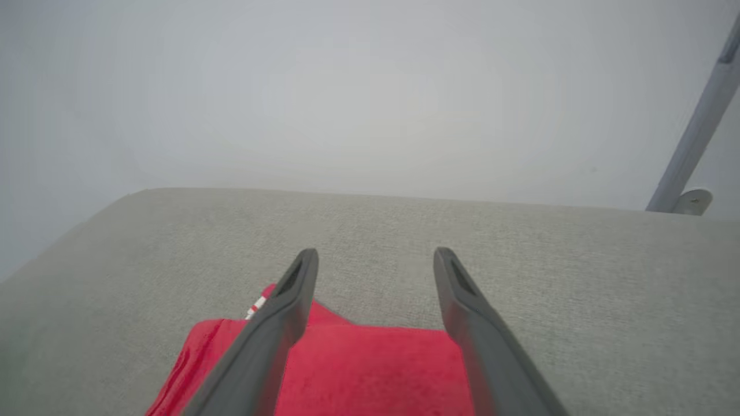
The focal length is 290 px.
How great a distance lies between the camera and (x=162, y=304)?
0.29 metres

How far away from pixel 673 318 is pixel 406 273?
205 mm

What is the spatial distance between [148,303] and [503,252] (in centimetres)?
37.0

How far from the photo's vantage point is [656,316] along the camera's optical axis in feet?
0.67

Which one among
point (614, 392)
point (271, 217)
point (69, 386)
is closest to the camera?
point (614, 392)

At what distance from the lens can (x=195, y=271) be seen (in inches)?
12.59

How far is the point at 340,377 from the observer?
0.19 m

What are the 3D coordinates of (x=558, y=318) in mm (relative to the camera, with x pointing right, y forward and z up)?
(145, 214, -85)

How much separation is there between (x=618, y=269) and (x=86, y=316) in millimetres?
541

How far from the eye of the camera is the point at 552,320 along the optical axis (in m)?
0.21

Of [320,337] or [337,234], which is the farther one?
[337,234]

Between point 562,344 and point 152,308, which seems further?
point 152,308

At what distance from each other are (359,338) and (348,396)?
37 millimetres

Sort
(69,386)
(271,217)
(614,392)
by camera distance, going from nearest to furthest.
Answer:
(614,392), (69,386), (271,217)

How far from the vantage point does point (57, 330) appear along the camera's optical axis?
0.30m

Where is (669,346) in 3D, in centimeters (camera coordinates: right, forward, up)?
(21.1, 18.8, -9.8)

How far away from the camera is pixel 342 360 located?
19.8cm

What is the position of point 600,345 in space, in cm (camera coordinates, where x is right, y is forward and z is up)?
(16.4, 19.5, -9.8)

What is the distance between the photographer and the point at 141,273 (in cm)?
33.9

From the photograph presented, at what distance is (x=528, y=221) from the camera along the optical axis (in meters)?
0.30

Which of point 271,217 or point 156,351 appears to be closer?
point 156,351

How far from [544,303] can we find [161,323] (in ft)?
1.14

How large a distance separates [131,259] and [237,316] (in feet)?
0.73
